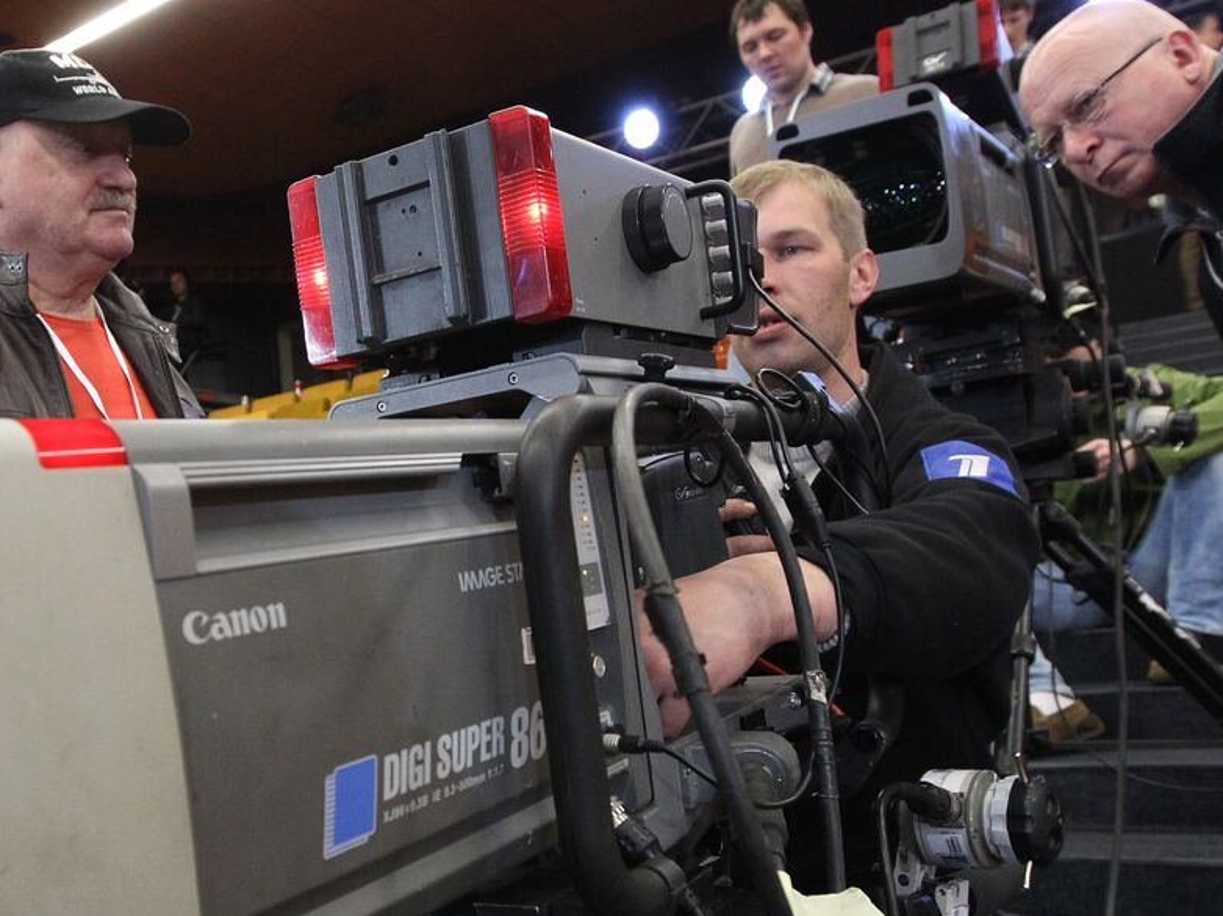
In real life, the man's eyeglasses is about 0.19 m long.
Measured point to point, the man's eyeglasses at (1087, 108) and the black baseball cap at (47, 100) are 1.14 m apart.
